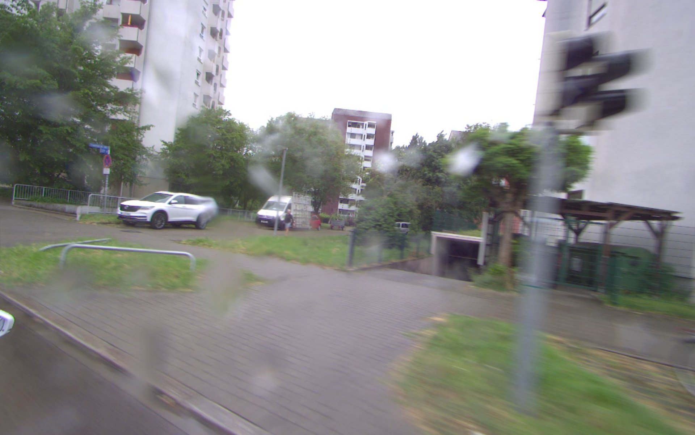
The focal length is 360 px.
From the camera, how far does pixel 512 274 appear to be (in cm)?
906

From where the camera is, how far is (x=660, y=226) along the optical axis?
9.77 meters

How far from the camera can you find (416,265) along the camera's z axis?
16195mm

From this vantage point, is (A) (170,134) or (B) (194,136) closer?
(B) (194,136)

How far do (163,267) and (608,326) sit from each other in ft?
26.1

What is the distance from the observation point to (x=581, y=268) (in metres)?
11.7

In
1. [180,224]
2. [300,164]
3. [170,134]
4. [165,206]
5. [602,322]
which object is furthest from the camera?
[170,134]

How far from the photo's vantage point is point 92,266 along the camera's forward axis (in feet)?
20.3

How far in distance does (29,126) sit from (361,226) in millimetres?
22214

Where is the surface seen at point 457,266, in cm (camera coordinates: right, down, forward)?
(846, 293, 2781)

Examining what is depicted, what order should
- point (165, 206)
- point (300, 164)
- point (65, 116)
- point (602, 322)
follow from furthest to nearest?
point (300, 164)
point (65, 116)
point (165, 206)
point (602, 322)

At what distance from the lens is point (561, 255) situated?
10.2m

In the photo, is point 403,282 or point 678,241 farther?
point 678,241

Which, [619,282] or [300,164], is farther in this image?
[300,164]

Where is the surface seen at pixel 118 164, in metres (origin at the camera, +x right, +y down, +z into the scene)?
(-15.76, -4.11, 24.37)

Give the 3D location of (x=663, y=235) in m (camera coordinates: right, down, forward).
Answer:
(8.55, 0.23, 9.71)

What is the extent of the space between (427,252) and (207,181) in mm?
31507

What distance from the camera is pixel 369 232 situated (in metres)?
18.5

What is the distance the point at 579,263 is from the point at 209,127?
35401 millimetres

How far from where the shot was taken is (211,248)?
11.6 m

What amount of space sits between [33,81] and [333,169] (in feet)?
70.9

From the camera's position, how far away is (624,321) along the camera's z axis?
23.0ft

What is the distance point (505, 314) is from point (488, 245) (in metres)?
7.00
